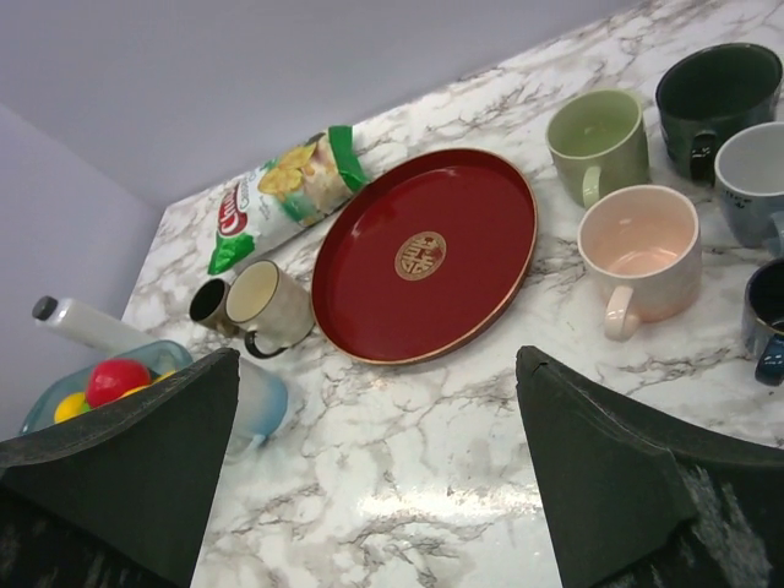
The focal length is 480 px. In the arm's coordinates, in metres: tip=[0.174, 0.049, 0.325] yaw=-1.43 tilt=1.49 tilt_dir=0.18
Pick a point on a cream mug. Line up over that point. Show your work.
Cream mug: pixel (267, 303)
Going straight down, the gripper lands at: (587, 520)
Offset right in the image ≈ -0.291 m
Offset up in the image ≈ 0.251 m
Image right, in the arm's axes = (cos(yaw), sin(yaw)) = (cos(-1.43), sin(-1.43)) = (0.140, -0.990)
Image up, in the arm's axes = (-sin(yaw), cos(yaw)) = (0.990, 0.140)
Move = offset right × image right + offset up × image up = -0.291 × (0.140, -0.990) + 0.251 × (0.990, 0.140) = (0.208, 0.323) m
New position = tip + move = (0.174, 0.049) + (0.208, 0.323) = (0.382, 0.372) m
Length of the move = √(0.208² + 0.323²) = 0.384 m
Lined up to begin with (within 0.02 m)? 0.384 ≥ 0.02, so no
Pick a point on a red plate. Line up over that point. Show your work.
Red plate: pixel (423, 260)
Going straight down, the gripper lands at: (587, 520)
Offset right in the image ≈ -0.124 m
Offset up in the image ≈ 0.304 m
Image right, in the arm's axes = (cos(yaw), sin(yaw)) = (cos(-1.43), sin(-1.43)) = (0.140, -0.990)
Image up, in the arm's axes = (-sin(yaw), cos(yaw)) = (0.990, 0.140)
Move = offset right × image right + offset up × image up = -0.124 × (0.140, -0.990) + 0.304 × (0.990, 0.140) = (0.284, 0.165) m
New position = tip + move = (0.174, 0.049) + (0.284, 0.165) = (0.458, 0.214) m
Length of the move = √(0.284² + 0.165²) = 0.328 m
Lined up to begin with (within 0.02 m)? 0.328 ≥ 0.02, so no
